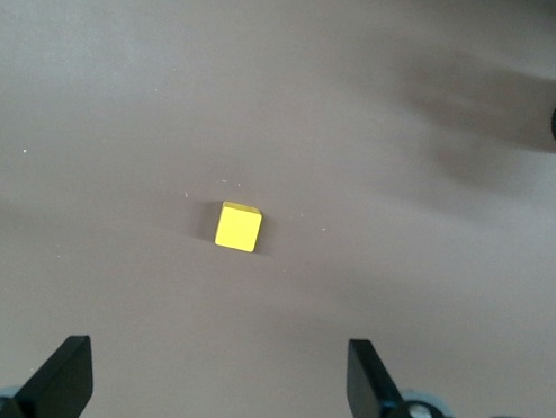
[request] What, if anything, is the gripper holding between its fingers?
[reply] The gripper isn't holding anything.
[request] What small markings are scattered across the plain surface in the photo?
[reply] Tiny white specks
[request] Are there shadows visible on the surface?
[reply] Yes, there are
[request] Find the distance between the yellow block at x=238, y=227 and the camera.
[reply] Its depth is about 21.5in.
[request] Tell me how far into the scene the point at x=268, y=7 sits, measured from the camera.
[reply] The point at x=268, y=7 sits about 21.8in away.
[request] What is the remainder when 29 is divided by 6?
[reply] The remainder is 5.
